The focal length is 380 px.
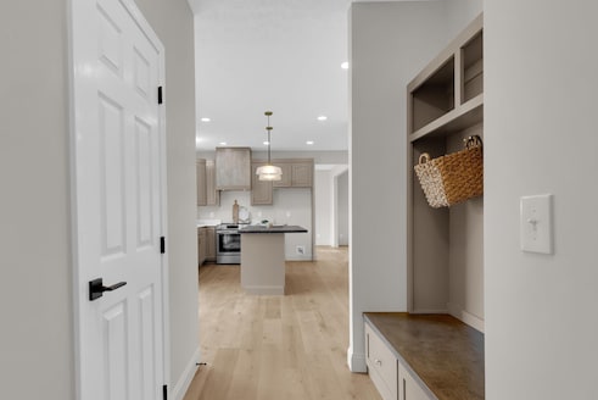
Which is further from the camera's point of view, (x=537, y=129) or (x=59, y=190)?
(x=59, y=190)

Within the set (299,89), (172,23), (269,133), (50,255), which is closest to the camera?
(50,255)

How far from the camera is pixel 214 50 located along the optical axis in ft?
12.0

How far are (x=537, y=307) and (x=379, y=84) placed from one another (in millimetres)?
2389

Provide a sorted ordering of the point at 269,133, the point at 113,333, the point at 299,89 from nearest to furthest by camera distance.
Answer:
the point at 113,333
the point at 299,89
the point at 269,133

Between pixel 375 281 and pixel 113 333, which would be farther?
pixel 375 281

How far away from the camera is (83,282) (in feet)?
3.79

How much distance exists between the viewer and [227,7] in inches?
116

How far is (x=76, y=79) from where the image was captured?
3.76ft

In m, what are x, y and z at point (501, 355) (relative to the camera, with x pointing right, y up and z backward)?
(0.45, -0.35, -0.87)

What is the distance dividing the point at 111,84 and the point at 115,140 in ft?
0.68

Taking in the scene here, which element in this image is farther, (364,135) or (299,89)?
(299,89)

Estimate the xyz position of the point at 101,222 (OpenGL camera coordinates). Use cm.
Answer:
(-71, -8, -132)

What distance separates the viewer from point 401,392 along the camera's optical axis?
6.52ft

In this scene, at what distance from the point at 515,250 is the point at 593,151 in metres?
0.26

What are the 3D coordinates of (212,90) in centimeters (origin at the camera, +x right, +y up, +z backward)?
(-110, 136, -479)

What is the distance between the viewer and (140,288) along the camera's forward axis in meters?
1.68

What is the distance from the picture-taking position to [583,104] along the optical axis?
2.12 feet

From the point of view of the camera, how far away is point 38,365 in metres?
0.94

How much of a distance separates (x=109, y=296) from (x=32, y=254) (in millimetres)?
474

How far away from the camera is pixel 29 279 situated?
92 centimetres

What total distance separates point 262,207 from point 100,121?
25.6 ft

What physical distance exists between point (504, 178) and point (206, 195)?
827 cm
